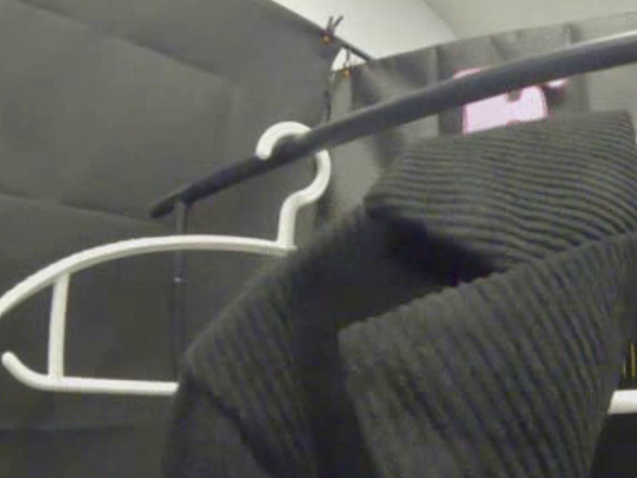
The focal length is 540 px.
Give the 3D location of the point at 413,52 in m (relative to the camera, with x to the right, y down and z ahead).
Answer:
(0.237, -0.610, 1.430)

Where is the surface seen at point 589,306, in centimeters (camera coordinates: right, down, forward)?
(5.4, 1.5, 9.5)

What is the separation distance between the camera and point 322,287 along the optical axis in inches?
5.33

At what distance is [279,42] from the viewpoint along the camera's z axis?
4.588ft

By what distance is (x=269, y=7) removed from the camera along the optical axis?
55.09 inches

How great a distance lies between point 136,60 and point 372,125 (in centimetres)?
94.1

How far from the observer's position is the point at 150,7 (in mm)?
1110

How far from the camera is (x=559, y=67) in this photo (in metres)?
0.232

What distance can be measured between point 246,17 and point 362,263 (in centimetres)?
139.3

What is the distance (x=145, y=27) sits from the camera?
1.094 meters

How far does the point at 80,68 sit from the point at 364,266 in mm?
1057

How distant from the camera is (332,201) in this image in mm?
1326

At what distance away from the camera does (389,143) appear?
130.6cm

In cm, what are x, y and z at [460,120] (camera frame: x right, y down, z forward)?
(32.5, -32.8, 121.5)

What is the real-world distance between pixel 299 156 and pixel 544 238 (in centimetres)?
27.7

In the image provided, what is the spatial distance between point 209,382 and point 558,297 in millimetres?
87

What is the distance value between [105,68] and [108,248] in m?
0.903

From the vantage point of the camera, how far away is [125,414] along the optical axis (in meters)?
0.902
